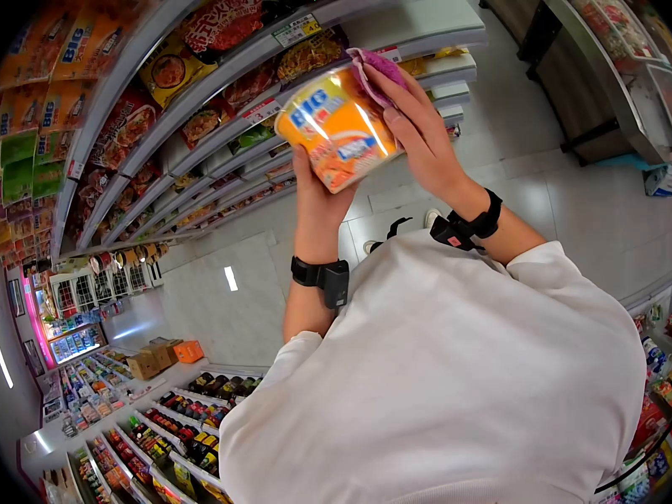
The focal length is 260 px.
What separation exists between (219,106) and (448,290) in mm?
585

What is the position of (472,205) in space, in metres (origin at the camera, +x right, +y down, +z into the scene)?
(0.159, -0.055, 0.267)

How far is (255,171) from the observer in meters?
0.922

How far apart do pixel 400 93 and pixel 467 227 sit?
0.187m

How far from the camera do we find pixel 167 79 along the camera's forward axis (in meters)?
0.291

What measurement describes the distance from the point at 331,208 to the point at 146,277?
2.383 meters

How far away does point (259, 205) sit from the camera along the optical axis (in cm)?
141.4

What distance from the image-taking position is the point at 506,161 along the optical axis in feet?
3.384

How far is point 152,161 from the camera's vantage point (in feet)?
1.928

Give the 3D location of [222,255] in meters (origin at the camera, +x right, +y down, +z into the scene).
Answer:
(-0.917, 0.023, 1.938)

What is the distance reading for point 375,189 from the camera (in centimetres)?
136.0

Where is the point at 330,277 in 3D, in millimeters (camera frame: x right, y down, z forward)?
(-7, 34, 339)

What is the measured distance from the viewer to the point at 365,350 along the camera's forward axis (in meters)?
0.260

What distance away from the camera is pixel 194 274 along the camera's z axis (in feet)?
6.548

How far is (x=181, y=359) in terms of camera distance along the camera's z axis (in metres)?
1.950

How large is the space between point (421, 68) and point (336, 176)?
0.464 meters
